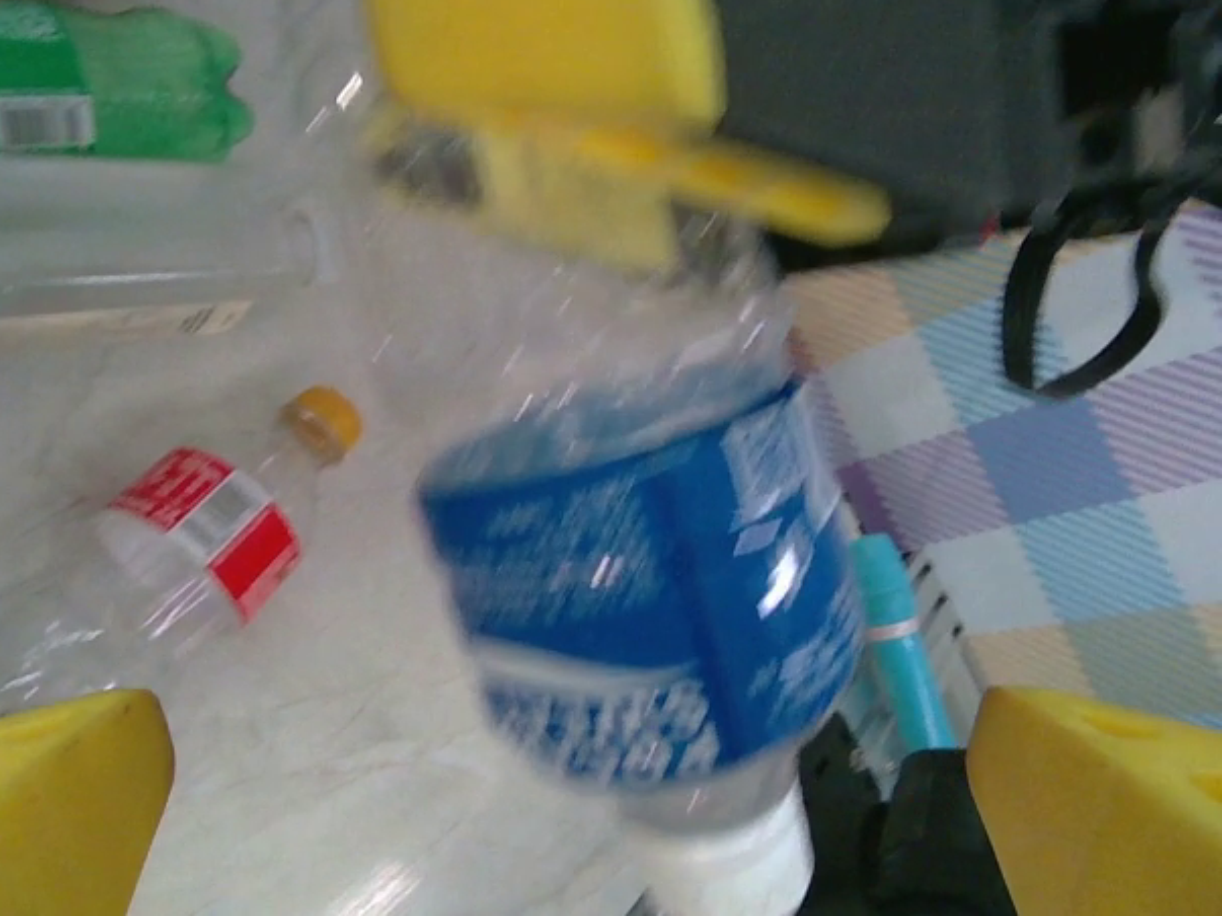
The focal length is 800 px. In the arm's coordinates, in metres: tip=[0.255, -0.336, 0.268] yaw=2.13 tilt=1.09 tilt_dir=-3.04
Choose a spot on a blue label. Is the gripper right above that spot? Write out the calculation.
Blue label: at (635, 592)
Going straight down, the gripper lands at: (87, 795)
Gap right in the picture ≈ 0.006 m
Gap up in the picture ≈ 0.017 m
Picture right, in the arm's axes = (cos(yaw), sin(yaw)) = (cos(2.13), sin(2.13)) = (-0.531, 0.848)
Picture up, in the arm's axes = (-sin(yaw), cos(yaw)) = (-0.848, -0.531)
Move = gap right × picture right + gap up × picture up = 0.006 × (-0.531, 0.848) + 0.017 × (-0.848, -0.531) = (-0.018, -0.004) m
New position = tip + move = (0.255, -0.336) + (-0.018, -0.004) = (0.237, -0.340) m
Distance to move = √((-0.018)² + (-0.004)²) = 0.018 m
Lined up (within 0.02 m)? 0.018 < 0.02, so yes
